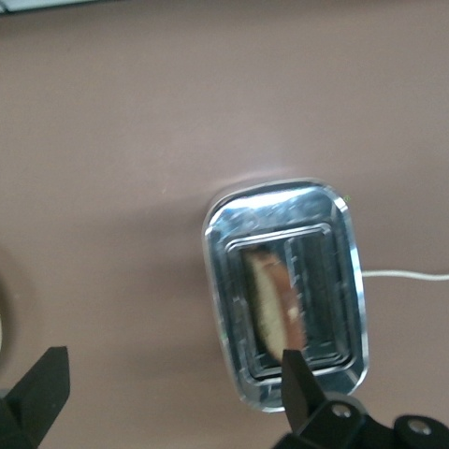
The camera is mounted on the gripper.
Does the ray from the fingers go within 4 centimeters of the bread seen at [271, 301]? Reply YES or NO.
NO
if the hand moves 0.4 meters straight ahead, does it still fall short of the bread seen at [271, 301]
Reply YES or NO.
NO
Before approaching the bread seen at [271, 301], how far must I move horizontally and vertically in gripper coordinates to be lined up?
right by 8.4 centimeters, down by 4.3 centimeters
